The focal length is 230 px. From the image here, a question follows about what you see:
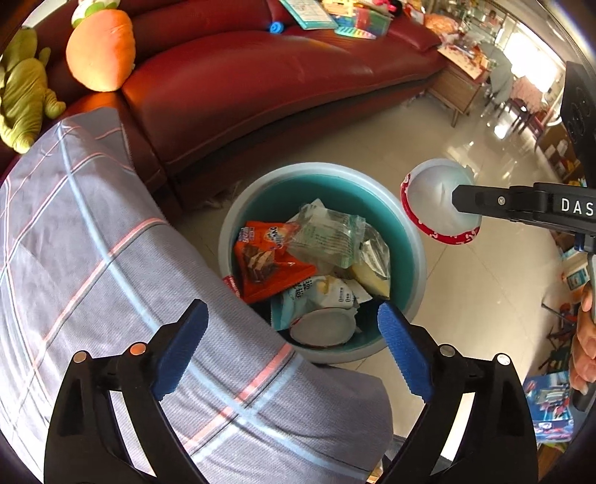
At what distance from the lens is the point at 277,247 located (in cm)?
24.7

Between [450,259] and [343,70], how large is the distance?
778 mm

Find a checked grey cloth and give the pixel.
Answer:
[93,260]

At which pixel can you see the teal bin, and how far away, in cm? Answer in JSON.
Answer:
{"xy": [410, 238], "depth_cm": 25.9}

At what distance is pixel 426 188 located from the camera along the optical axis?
117mm

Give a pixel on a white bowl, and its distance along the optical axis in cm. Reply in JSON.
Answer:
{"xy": [322, 328], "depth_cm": 23.3}

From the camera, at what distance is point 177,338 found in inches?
3.01

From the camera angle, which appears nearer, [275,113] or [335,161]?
[275,113]

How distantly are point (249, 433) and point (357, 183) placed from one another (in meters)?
0.292

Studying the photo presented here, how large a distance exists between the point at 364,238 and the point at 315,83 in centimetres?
46.4

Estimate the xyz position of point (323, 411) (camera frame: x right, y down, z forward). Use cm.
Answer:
(2.1, 11.0, 11.9)

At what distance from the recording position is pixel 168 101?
36.0 cm

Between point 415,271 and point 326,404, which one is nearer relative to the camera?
point 326,404

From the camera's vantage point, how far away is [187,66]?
1.362ft

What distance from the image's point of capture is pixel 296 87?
46.6cm

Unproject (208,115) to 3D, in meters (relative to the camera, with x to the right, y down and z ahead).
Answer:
(-0.165, -0.253, 0.383)

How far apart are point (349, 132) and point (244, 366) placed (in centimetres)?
107.6

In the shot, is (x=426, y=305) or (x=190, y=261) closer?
(x=190, y=261)

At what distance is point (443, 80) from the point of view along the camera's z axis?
1.017 metres

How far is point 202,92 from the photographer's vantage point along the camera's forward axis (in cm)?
38.0
